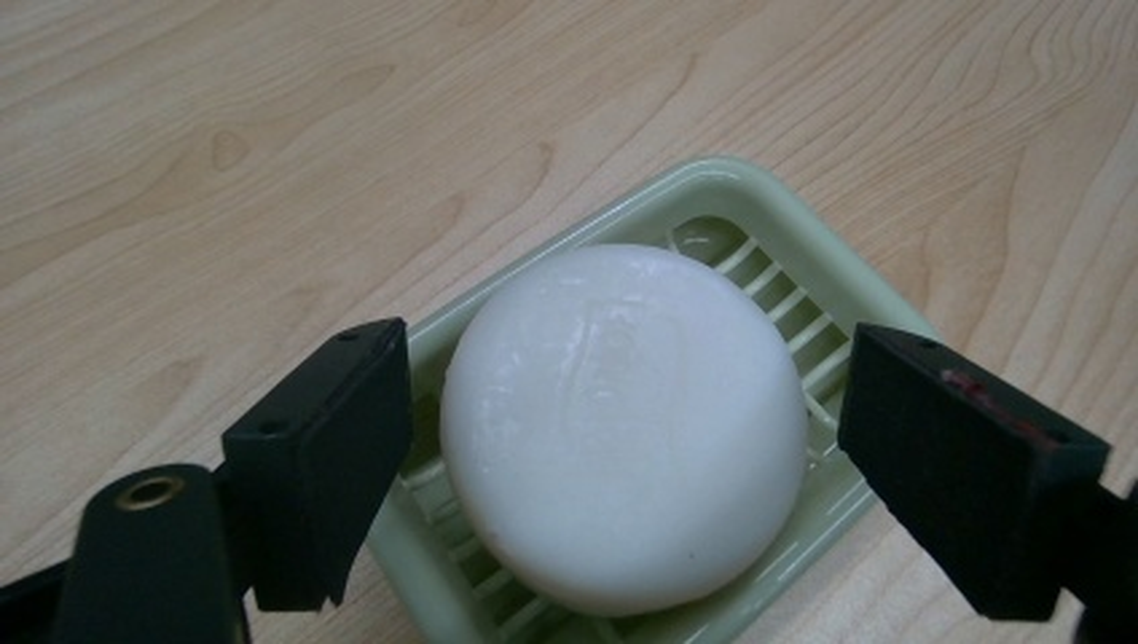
What's the actual width across the round white soap bar seen at (x=626, y=409), in mm? Return JSON.
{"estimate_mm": 62}
Which is the more faraway one, the pale green slotted soap dish seen at (x=712, y=210) or the round white soap bar seen at (x=626, y=409)? Return JSON.
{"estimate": "pale green slotted soap dish"}
